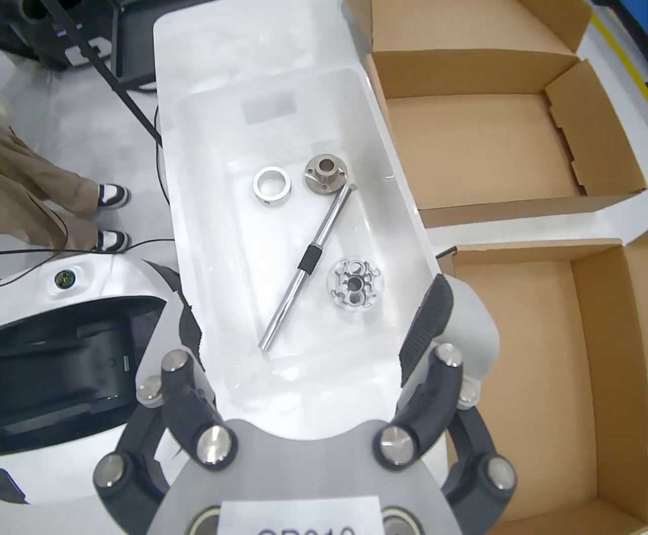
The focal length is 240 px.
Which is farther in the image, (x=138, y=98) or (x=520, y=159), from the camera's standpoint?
(x=138, y=98)

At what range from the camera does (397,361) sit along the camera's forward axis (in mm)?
283

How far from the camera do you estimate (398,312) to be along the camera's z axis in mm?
290

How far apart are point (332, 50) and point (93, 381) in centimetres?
87.4

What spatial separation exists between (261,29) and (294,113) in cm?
22.3

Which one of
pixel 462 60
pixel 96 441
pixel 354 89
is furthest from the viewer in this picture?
pixel 96 441

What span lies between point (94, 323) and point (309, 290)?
0.644 m

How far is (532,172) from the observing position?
32.6 centimetres

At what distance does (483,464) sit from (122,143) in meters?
1.592

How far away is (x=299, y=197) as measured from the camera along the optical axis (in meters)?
0.322

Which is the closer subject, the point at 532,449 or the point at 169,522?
the point at 169,522

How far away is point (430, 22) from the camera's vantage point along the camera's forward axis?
31.3 centimetres

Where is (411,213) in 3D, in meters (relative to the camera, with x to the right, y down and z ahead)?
(0.085, -0.046, 0.220)

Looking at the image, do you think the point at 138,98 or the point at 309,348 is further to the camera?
the point at 138,98

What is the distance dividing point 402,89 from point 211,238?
342 mm

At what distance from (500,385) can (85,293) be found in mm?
828

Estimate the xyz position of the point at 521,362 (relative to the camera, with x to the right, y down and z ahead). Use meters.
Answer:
(0.245, 0.118, 0.279)

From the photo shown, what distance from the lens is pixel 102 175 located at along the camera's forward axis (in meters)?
1.086

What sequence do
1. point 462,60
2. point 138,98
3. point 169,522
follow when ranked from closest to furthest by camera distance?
point 169,522 < point 462,60 < point 138,98

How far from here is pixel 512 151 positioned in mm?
333

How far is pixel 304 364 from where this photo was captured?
28.4 centimetres

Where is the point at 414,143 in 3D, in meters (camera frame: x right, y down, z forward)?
(0.136, -0.170, 0.335)

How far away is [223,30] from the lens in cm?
37.6
